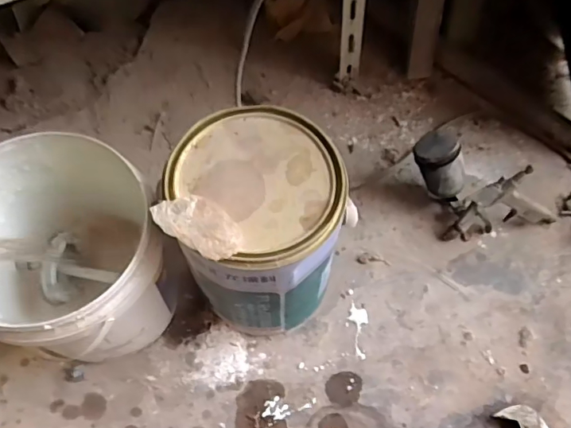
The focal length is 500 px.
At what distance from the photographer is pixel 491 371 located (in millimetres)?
588

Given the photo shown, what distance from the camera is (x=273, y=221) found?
44.6cm

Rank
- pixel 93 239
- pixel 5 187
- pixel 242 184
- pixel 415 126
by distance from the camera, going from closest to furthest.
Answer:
1. pixel 242 184
2. pixel 5 187
3. pixel 93 239
4. pixel 415 126

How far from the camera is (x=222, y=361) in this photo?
1.952 ft

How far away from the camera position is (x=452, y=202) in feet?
2.30

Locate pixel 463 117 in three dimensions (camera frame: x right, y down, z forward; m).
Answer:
(0.276, -0.140, 0.805)

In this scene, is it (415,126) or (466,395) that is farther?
(415,126)

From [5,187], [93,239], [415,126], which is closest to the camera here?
[5,187]

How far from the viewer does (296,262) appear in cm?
43.8

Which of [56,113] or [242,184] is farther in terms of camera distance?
[56,113]

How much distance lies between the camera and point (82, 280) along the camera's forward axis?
62.4cm

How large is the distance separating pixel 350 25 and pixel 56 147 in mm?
412

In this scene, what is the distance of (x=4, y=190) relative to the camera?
0.56 meters

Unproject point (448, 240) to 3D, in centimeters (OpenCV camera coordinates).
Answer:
(22.2, 4.0, 67.9)

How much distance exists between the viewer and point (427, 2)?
74.3cm

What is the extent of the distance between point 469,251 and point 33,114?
0.65 meters

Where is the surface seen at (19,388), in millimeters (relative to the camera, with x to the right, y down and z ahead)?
(-310, 207, 577)

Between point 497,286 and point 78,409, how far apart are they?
0.55 meters

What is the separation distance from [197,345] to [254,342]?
0.226ft

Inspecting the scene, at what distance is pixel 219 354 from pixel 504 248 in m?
0.41

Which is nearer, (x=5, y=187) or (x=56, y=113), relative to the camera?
(x=5, y=187)

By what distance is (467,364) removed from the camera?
0.59m

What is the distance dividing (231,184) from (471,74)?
560mm
